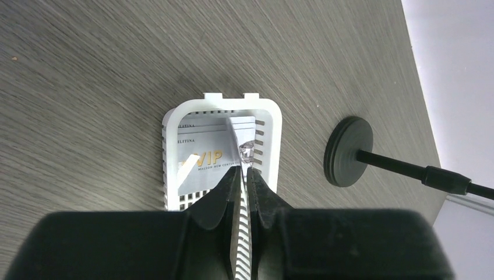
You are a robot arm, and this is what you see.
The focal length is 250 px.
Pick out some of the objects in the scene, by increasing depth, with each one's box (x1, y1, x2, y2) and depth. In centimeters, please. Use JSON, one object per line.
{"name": "gray VIP card", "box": [178, 116, 255, 130], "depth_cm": 20.6}
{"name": "gray VIP card", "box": [178, 128, 255, 195], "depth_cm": 22.3}
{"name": "white plastic basket", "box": [162, 93, 282, 211], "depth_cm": 22.4}
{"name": "gray VIP card", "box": [178, 123, 256, 135], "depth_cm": 23.3}
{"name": "black round stand", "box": [323, 117, 494, 200], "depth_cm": 35.9}

